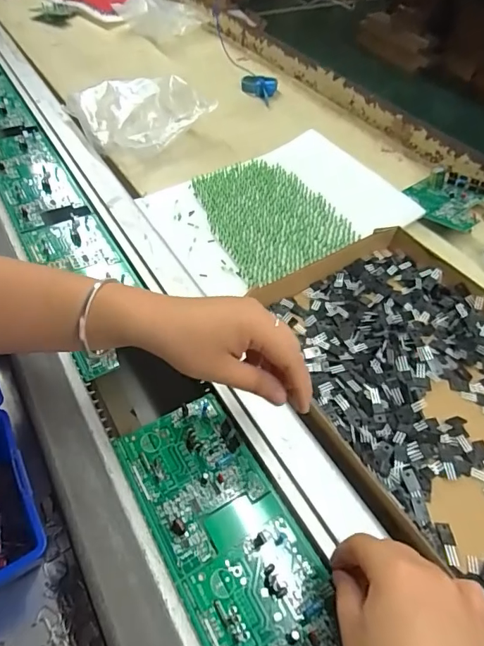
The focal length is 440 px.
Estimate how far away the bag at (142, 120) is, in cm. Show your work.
Endpoints: (71, 116), (216, 105)
Physical size: about 21.7 cm
Size in pixels = sqrt((216 - 71)^2 + (116 - 105)^2) = 145 px
Distance = focal length * physical size / size in pixels = 440 * 21.7 / 145 = 65.8 cm
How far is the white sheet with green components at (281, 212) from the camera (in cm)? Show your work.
Endpoints: (139, 200), (423, 212)
Physical size: about 35.4 cm
Size in pixels = sqrt((423 - 139)^2 + (212 - 200)^2) = 284 px
Distance = focal length * physical size / size in pixels = 440 * 35.4 / 284 = 54.8 cm
